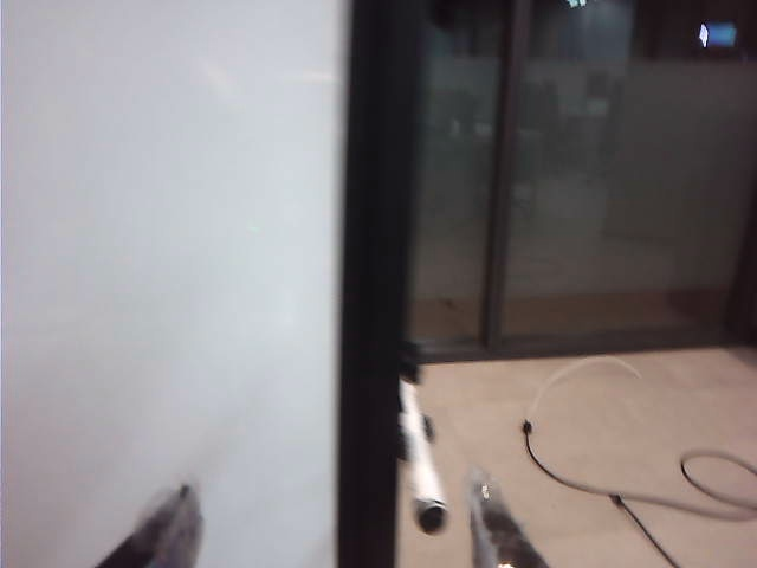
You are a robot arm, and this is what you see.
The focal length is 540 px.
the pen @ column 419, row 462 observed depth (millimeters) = 298
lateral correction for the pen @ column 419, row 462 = right
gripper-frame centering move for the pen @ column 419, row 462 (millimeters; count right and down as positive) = (25, 159)
